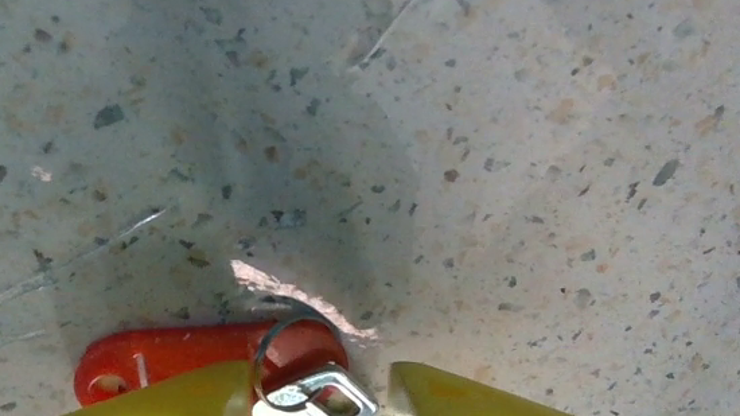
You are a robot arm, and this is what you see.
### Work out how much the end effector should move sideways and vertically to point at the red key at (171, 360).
left: 2.6 cm and up: 0.6 cm

